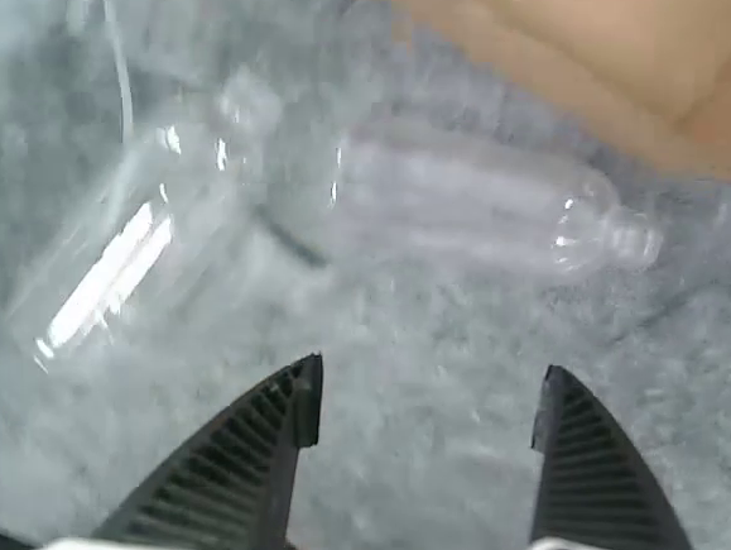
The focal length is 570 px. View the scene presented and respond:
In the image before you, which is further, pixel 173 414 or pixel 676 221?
pixel 173 414

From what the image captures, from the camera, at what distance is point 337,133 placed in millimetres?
214

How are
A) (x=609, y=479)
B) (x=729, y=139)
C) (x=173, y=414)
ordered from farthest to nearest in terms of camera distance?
(x=173, y=414)
(x=729, y=139)
(x=609, y=479)

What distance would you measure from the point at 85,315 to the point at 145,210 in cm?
4.7

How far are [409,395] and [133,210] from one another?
0.416ft

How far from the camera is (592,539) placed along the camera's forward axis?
0.08 metres

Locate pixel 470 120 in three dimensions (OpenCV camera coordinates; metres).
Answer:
(0.039, -0.058, 0.214)

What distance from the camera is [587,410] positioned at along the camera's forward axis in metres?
0.11

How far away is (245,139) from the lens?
0.703ft

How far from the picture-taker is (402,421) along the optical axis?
22.5 cm

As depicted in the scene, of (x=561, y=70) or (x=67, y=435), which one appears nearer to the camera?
(x=561, y=70)

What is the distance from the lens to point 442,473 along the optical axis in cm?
22.9

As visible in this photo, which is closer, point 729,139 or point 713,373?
point 729,139

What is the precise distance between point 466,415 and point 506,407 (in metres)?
0.02

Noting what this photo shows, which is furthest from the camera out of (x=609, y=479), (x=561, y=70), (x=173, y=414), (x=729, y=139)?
(x=173, y=414)

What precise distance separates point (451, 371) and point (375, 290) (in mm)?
43

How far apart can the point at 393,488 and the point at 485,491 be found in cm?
3.8

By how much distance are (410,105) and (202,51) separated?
0.08m

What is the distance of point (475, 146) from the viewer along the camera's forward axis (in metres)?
0.21

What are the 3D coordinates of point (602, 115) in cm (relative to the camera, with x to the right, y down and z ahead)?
(8.7, -5.8, 20.8)

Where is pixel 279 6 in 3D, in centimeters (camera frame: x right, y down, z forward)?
(-3.0, -9.5, 20.7)

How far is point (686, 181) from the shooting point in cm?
20.3

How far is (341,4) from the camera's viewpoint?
8.16 inches
